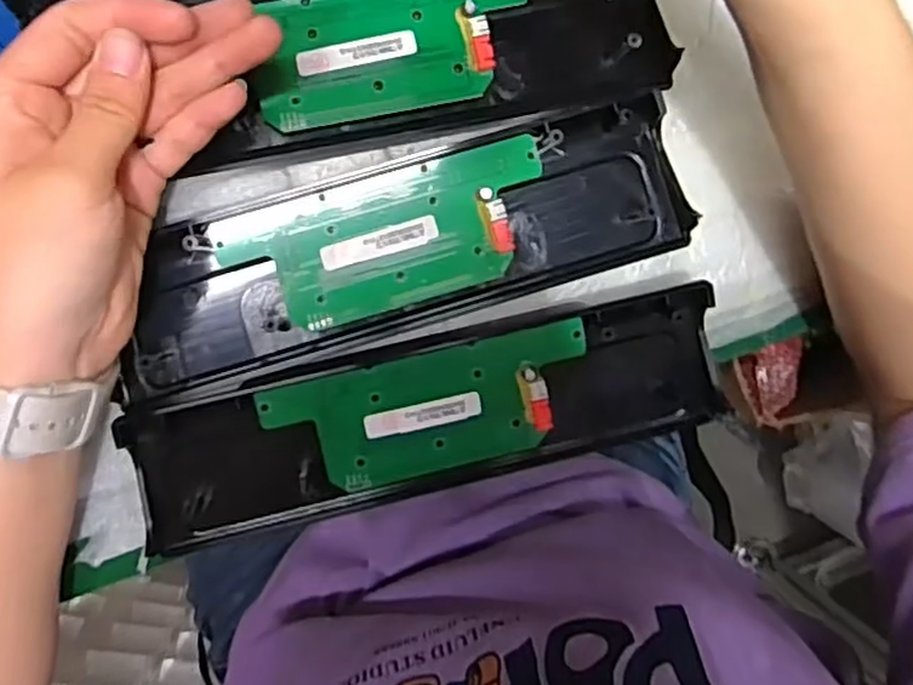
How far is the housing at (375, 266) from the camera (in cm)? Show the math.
Opposite edges: (133, 332), (675, 173)
True size ≈ 23.6 cm
Apparent size = √((675 - 133)² + (332 - 173)²) = 565 px
Focal length ≈ 750 px
Depth = focal length × true size / apparent size = 750 × 23.6 / 565 = 31.3 cm
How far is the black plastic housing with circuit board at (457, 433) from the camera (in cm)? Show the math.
Opposite edges: (140, 487), (705, 344)
True size ≈ 24.3 cm
Apparent size = √((705 - 140)² + (487 - 344)²) = 583 px
Depth = focal length × true size / apparent size = 750 × 24.3 / 583 = 31.3 cm
